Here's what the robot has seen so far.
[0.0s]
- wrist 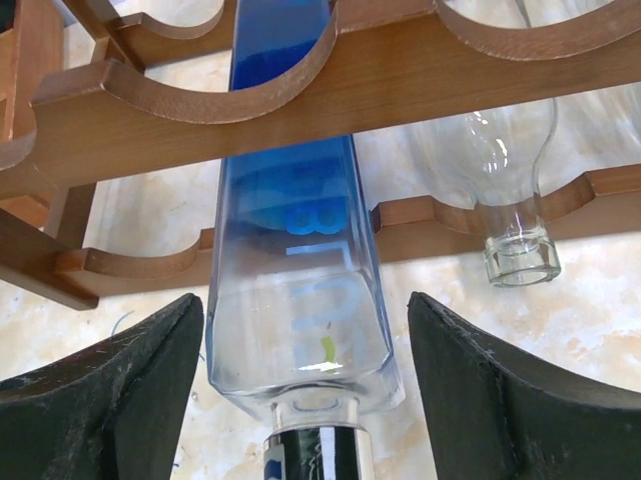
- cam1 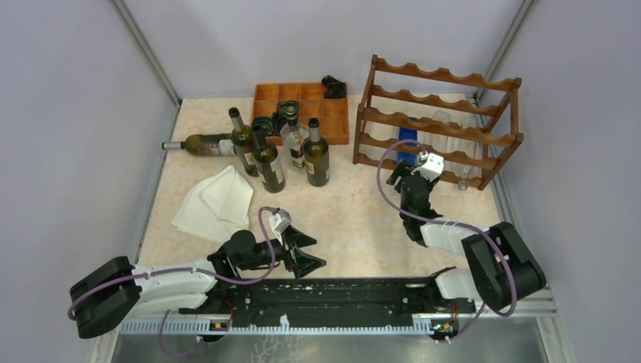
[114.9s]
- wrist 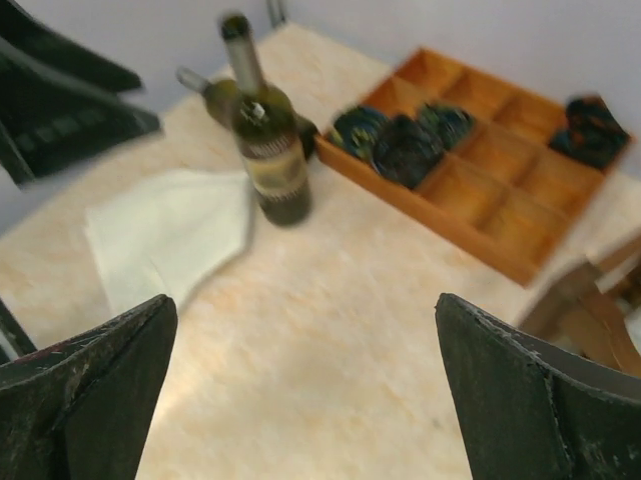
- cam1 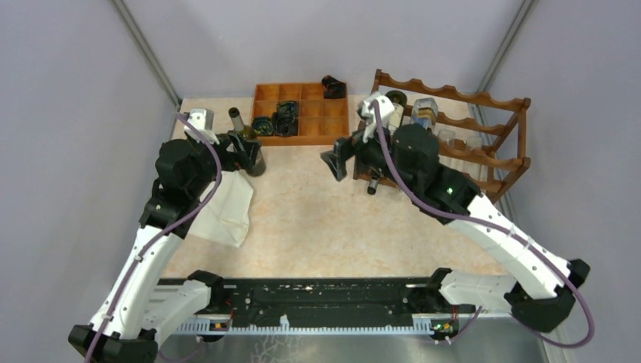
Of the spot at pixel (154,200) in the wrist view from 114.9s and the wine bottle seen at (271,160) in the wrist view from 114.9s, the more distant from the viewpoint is the spot at pixel (154,200) in the wrist view from 114.9s.
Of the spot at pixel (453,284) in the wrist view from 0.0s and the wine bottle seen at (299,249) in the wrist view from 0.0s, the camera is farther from the spot at pixel (453,284) in the wrist view from 0.0s.
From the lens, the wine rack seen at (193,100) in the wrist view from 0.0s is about five inches away.
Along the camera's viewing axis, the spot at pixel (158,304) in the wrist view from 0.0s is ten inches out.
